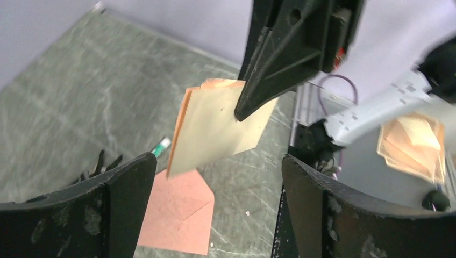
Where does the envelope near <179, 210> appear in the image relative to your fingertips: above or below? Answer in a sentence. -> In the image, the envelope near <179, 210> is below the fingertips.
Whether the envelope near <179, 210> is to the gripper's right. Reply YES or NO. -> NO
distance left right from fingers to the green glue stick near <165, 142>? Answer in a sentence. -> Seen from the wrist camera, the green glue stick near <165, 142> is offset from the fingertips by 144 mm to the left.
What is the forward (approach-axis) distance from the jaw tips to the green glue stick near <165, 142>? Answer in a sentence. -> The forward offset of the green glue stick near <165, 142> from the gripper's fingertips along the gripper's axis is 244 mm.
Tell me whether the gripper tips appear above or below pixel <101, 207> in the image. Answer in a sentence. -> The gripper tips appear above pixel <101, 207> in the image.
